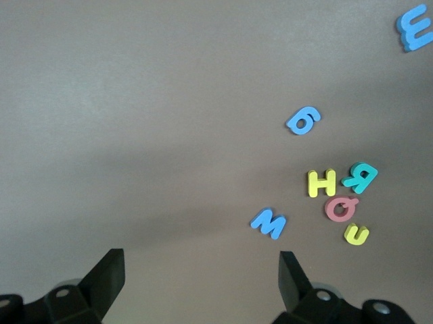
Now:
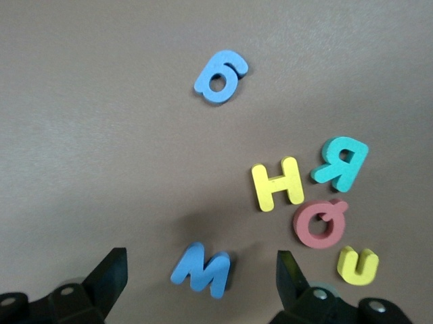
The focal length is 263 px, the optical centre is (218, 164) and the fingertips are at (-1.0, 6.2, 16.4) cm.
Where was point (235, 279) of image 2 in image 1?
[286, 230]
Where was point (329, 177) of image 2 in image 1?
[351, 184]
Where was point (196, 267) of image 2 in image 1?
[266, 220]
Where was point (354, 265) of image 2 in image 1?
[354, 234]
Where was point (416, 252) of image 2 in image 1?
[391, 232]
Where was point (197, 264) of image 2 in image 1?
[267, 219]
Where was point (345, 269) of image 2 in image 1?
[348, 235]
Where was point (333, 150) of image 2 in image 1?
[357, 170]
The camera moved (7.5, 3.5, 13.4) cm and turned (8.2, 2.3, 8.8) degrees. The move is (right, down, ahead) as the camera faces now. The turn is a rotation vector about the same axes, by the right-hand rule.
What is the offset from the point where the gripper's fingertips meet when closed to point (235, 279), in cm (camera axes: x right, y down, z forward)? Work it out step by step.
In image 1: (286, 230)
Lens distortion: small
Without the rotation = (286, 230) rotated by (-8.2, -2.3, -8.8) degrees = (290, 260)
Parallax in x = 290 − 235 = 55 px
Pixels from centre = 290 − 218 = 72 px
Depth = (focal length × move right − pixels from centre × move ahead) ÷ parallax = (263 × 7.5 − 72 × 13.4) ÷ 55 = (1972.5 − 964.8) ÷ 55 = 1007.7 ÷ 55 = 18.3 cm
Right of the camera = (x − centre x) × depth ÷ focal length = (235 − 218) × 18.3 ÷ 263 = 1.2 cm
Down from the camera = (y − centre y) × depth ÷ focal length = (279 − 164) × 18.3 ÷ 263 = 8.0 cm
From the fingertips = (right, down, depth) − fingertips = (1.2, 8.0, 18.3) − (-1.0, 6.2, 16.4) = (2.2, 1.8, 1.9) cm
Between the fingers? no
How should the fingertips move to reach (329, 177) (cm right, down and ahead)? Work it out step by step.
In image 1: (351, 184)
Lens distortion: small
Without the rotation = (351, 184) rotated by (-8.2, -2.3, -8.8) degrees = (344, 202)
Parallax in y = 202 − 177 = 25 px
Pixels from centre = 202 − 164 = 38 px
Depth = (focal length × move down − pixels from centre × move ahead) ÷ parallax = (263 × 3.5 − 38 × 13.4) ÷ 25 = (920.5 − 509.2) ÷ 25 = 411.3 ÷ 25 = 16.5 cm
Right of the camera = (x − centre x) × depth ÷ focal length = (329 − 218) × 16.5 ÷ 263 = 7.0 cm
Down from the camera = (y − centre y) × depth ÷ focal length = (177 − 164) × 16.5 ÷ 263 = 0.8 cm
From the fingertips = (right, down, depth) − fingertips = (7.0, 0.8, 16.5) − (-1.0, 6.2, 16.4) = (8.0, -5.4, 0.1) cm
Between the fingers? no
